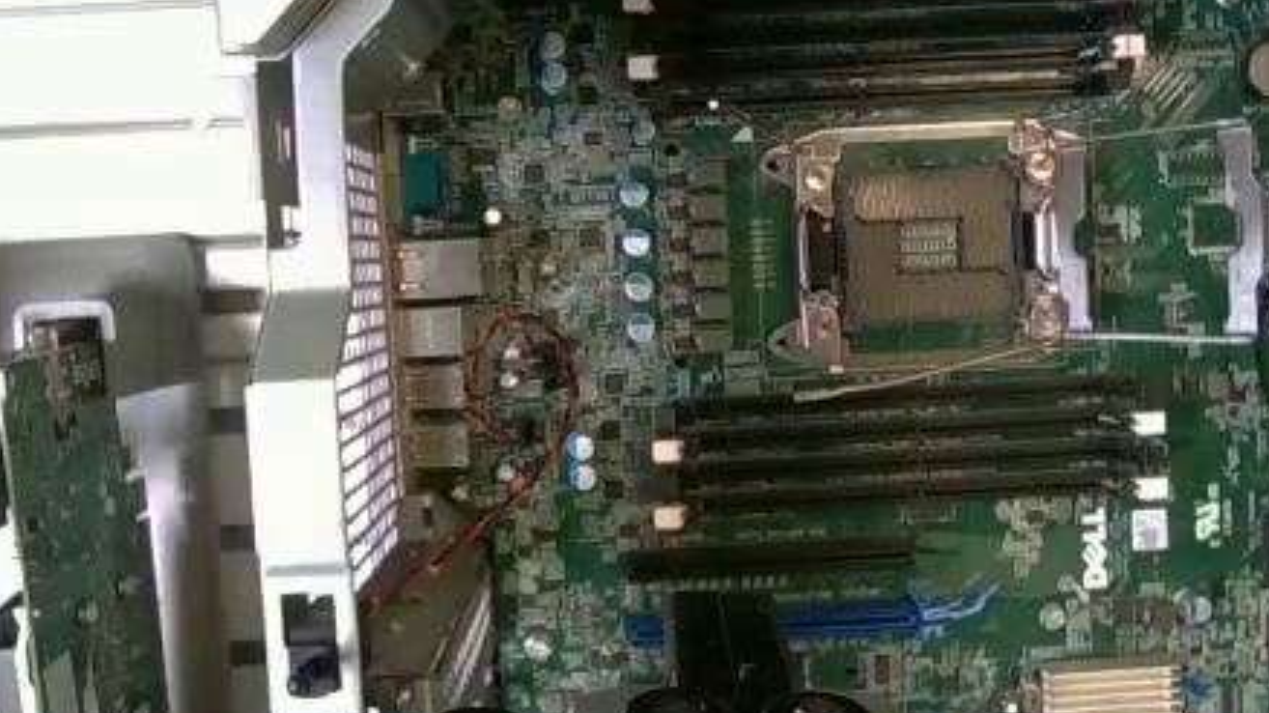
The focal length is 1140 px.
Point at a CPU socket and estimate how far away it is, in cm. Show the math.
Location: (931, 227)
Edges: (796, 250), (1074, 236)
Span in pixels = √((1074 − 796)² + (250 − 236)²) = 278 px
Real span ≈ 8.6 cm
Distance from the camera = focal length × real span ÷ span in pixels = 1140 × 8.6 ÷ 278 = 35.3 cm
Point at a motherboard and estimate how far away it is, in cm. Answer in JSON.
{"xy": [832, 285], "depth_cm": 35.8}
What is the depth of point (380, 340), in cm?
31.4
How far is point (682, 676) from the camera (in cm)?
12.7
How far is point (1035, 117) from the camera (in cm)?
35.8
